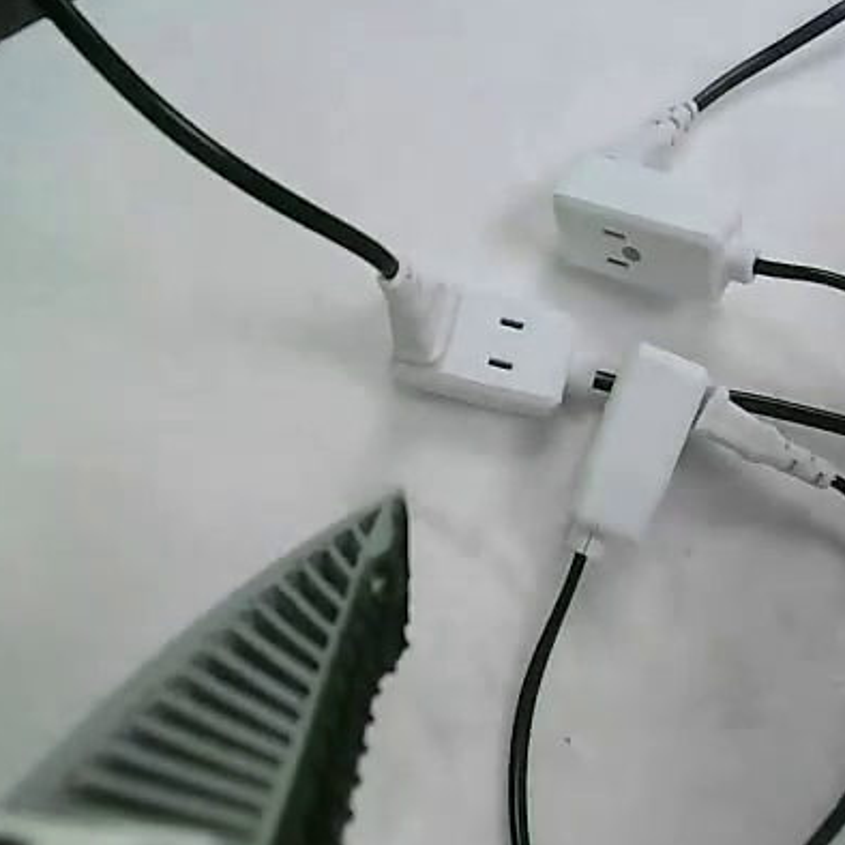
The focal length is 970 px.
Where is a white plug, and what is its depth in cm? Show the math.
Pixel: (490, 350)
Endpoints: (458, 397), (487, 292)
Apparent span = sqrt((487 - 458)^2 + (397 - 292)^2) = 109 px
Physical span ≈ 2.9 cm
Distance from the camera = focal length * physical span / apparent span = 970 * 2.9 / 109 = 25.8 cm
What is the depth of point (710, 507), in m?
0.255
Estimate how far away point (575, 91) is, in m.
0.276
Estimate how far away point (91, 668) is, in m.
0.258
